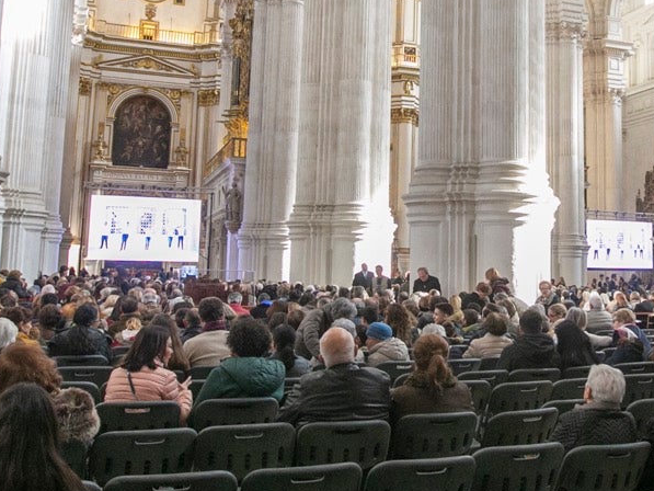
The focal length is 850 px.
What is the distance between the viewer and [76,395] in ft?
11.2

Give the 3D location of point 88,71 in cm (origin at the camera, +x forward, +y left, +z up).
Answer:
(3713, 980, 742)

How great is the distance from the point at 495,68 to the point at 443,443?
783 centimetres

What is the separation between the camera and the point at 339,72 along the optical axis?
17.4 m

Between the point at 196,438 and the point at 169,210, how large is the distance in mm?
18881

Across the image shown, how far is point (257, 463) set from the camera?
13.5 ft

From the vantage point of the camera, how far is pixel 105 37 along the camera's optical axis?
37.6 metres

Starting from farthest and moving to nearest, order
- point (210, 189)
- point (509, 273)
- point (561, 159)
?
point (210, 189) > point (561, 159) > point (509, 273)

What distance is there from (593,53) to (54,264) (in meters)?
19.1

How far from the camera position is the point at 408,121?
25101mm

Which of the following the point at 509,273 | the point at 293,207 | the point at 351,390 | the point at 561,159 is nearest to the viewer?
the point at 351,390

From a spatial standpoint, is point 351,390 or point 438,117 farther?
point 438,117

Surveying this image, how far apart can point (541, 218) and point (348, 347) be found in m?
7.31

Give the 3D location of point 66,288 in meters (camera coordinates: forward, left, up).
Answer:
(13.26, 3.72, -0.58)

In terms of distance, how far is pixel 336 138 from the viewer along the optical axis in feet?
57.0

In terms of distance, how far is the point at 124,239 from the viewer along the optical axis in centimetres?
2153

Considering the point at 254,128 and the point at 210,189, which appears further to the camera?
the point at 210,189

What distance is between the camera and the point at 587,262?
62.0ft

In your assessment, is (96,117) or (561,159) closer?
(561,159)

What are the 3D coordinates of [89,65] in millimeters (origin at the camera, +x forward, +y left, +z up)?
(37259, 9802, 7734)

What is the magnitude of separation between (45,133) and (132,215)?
146 inches

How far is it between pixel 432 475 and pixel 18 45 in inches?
593

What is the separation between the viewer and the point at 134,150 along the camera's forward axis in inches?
1514
